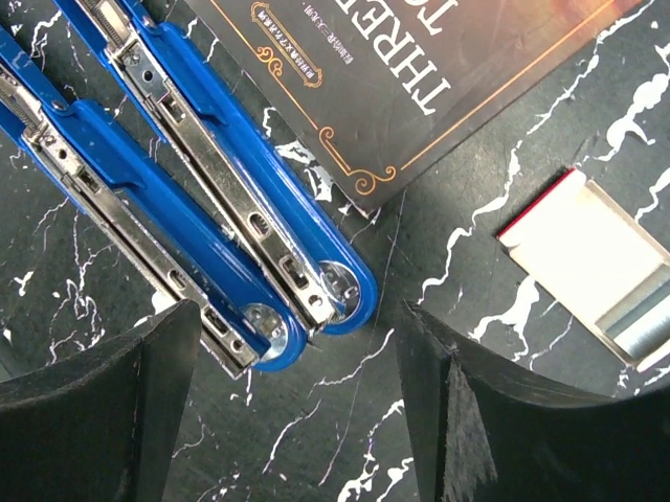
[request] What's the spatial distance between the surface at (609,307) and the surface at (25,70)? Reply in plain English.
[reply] Somewhere around 25.8 centimetres.
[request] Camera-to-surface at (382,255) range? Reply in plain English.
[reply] 19.8 centimetres, roughly.
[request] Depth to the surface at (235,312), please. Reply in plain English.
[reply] 18.9 centimetres from the camera.
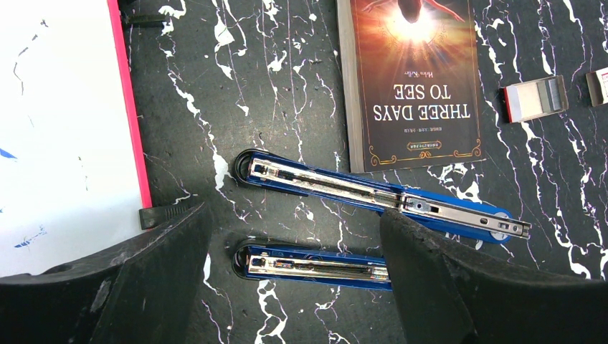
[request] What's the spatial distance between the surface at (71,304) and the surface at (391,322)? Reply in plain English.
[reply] Somewhere around 28.8 centimetres.
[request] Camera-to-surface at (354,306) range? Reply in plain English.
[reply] 27.8 centimetres, roughly.
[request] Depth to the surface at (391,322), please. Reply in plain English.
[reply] 28.8 centimetres from the camera.
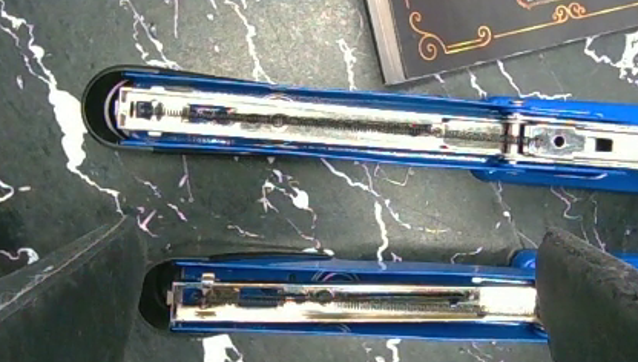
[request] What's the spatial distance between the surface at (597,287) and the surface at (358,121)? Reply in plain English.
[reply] Somewhere around 11.9 centimetres.
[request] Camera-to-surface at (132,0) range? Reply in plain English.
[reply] 23.2 centimetres, roughly.
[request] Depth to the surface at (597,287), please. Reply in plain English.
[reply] 11.2 centimetres from the camera.
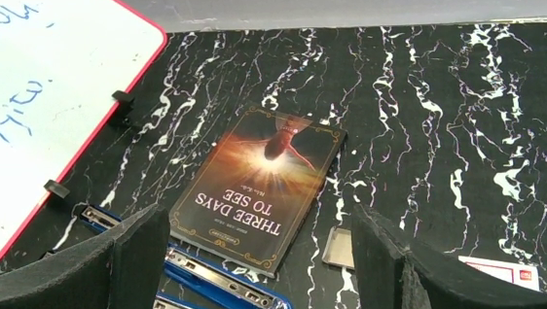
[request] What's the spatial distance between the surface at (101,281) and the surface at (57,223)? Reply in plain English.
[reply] Somewhere around 51.1 centimetres.
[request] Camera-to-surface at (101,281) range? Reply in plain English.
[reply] 9.5 centimetres, roughly.
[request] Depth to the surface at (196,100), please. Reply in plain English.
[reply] 64.3 centimetres from the camera.
